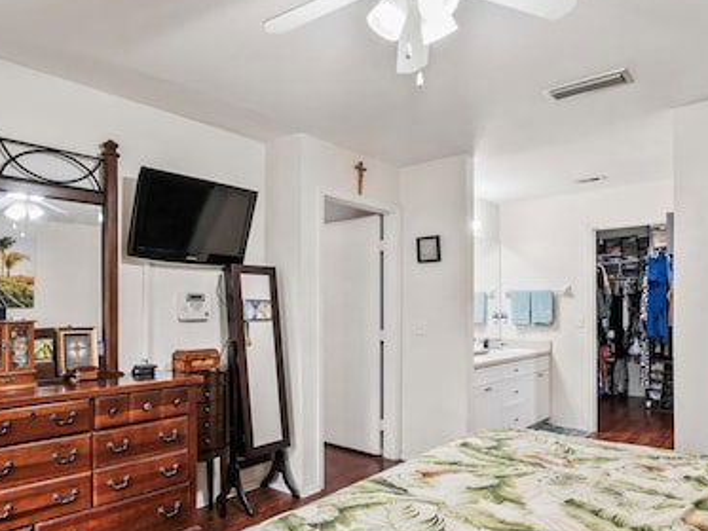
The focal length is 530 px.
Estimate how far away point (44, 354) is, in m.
2.685
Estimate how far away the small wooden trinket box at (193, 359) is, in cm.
313.1
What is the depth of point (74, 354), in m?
2.730
